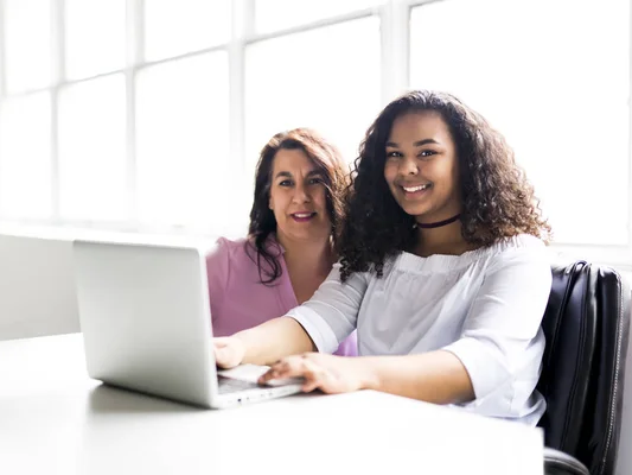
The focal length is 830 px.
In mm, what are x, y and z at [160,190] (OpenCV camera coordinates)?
(-853, -257, 4539)

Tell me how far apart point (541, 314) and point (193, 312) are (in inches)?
31.8

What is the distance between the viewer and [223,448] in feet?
3.69

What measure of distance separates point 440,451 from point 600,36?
1748mm

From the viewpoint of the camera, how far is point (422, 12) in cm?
302

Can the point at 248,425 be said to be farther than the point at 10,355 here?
No

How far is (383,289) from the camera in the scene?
2029 mm

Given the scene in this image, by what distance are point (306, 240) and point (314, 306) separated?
1.46 ft

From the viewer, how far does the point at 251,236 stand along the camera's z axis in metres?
2.54

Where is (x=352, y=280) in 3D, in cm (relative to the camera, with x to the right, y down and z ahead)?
(9, 11, 210)

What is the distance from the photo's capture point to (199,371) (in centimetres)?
130

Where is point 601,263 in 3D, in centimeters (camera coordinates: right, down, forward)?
(85, 8, 247)

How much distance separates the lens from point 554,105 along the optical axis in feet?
8.46

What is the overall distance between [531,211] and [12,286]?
3.62 meters

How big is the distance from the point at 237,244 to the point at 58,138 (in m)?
3.35

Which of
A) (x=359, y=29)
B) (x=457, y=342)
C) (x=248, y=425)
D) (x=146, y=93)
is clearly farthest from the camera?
(x=146, y=93)

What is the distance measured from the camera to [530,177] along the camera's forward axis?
8.71ft

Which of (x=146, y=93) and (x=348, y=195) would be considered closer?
(x=348, y=195)

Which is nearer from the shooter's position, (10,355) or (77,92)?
(10,355)

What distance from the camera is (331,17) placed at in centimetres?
342

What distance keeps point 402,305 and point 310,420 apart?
77 centimetres

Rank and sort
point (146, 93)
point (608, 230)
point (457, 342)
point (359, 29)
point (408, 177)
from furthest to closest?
point (146, 93)
point (359, 29)
point (608, 230)
point (408, 177)
point (457, 342)

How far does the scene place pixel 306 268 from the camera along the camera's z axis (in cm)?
244
